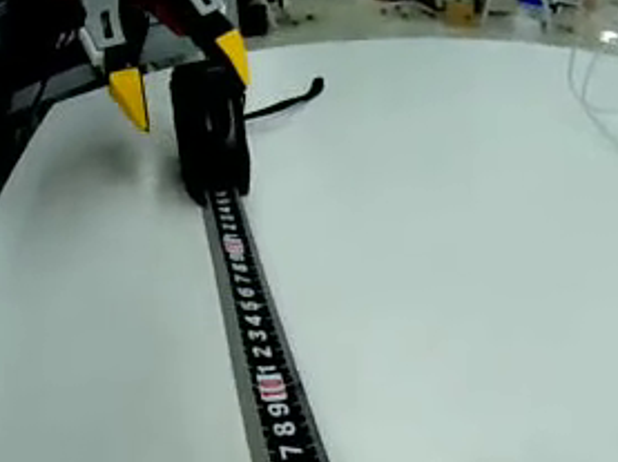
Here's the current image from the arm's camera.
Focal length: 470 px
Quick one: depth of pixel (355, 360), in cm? Approx. 20.3cm
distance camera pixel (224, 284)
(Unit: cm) Approx. 24.0cm
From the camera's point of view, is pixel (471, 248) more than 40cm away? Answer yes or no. No
